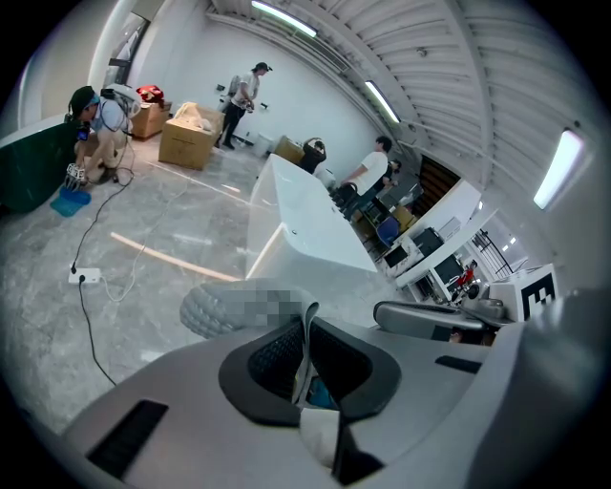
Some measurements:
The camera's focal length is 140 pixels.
1. The point at 427,227 — depth? Round it. Answer in a sentence.
Seen from the camera, the point at 427,227 lies at a depth of 2.8 m.
2. How far back from the lens is the point at 351,267? Round it. Answer in a sentence.
In camera coordinates, the point at 351,267 has a depth of 0.8 m.
3. Which object lies further away from the lens, the point at 411,147 or the point at 194,176? Answer in a sentence.
Comparing the point at 411,147 with the point at 194,176, the object at greater depth is the point at 411,147.
